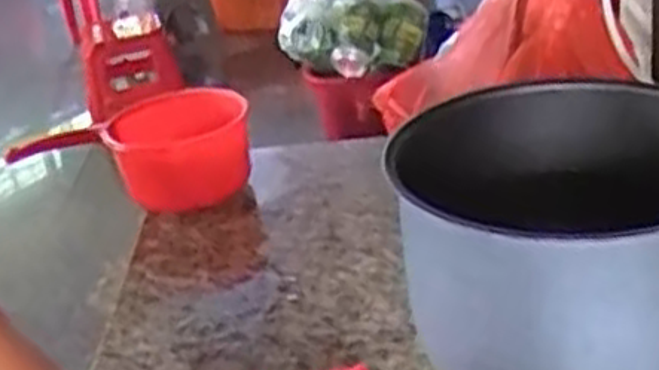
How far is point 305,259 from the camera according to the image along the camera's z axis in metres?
0.879

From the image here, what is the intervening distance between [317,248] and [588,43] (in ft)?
1.400

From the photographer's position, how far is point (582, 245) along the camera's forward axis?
544 millimetres

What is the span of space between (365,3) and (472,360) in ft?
3.391

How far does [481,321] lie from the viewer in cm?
61.2

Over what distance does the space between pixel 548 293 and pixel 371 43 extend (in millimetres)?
1003

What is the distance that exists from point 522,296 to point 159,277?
391mm

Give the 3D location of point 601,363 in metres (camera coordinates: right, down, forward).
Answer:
(0.162, 0.106, 0.605)

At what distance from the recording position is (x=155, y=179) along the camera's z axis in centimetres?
94.6

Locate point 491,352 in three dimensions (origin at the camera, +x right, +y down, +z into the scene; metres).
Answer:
(0.099, 0.102, 0.621)

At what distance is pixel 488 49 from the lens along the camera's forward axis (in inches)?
47.34

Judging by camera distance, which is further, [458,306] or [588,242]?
[458,306]

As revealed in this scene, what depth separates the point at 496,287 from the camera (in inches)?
23.24

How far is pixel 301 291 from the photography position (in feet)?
2.745

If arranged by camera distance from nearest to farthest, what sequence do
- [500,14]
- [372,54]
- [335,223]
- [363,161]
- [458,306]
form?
[458,306] → [335,223] → [363,161] → [500,14] → [372,54]

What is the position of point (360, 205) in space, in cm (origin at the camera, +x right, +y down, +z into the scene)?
(2.9, 1.9, 94.6)

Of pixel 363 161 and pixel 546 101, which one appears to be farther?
pixel 363 161

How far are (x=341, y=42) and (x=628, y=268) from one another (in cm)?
103.8

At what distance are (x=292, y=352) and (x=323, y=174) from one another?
321 millimetres

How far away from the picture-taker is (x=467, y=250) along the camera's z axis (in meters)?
0.583

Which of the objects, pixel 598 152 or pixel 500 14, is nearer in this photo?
pixel 598 152

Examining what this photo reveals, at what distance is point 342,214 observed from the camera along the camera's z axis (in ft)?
3.080

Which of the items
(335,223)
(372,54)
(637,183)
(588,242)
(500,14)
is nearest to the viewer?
(588,242)
